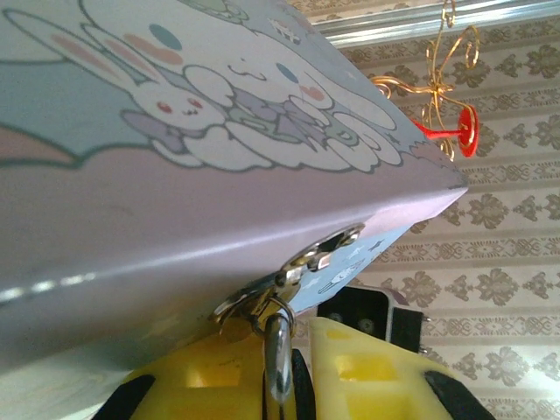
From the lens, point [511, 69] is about 662 millimeters away.
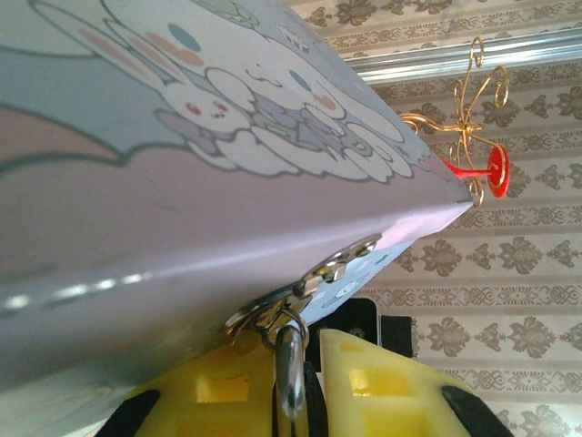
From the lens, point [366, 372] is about 72 millimeters away.
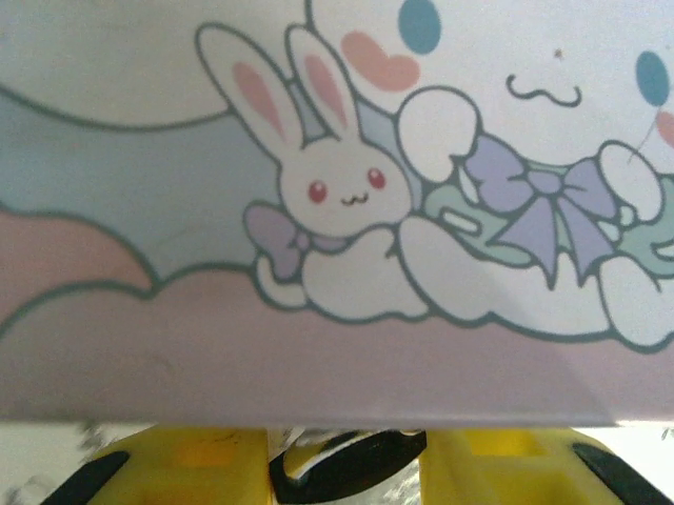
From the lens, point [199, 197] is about 69 millimeters away.
